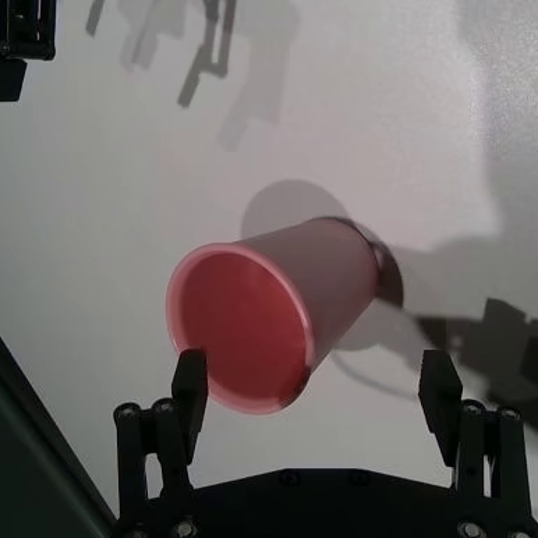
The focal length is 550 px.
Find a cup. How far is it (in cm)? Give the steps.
Location: (264, 318)
Endpoints: (173, 345), (375, 295)
Apparent span = √((375 − 173)² + (345 − 295)²) = 208 px
True span ≈ 9.3 cm
Distance from the camera = focal length × true span ÷ apparent span = 550 × 9.3 ÷ 208 = 24.6 cm
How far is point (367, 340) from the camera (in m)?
0.271
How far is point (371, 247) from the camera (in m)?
0.260
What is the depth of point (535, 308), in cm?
22.6
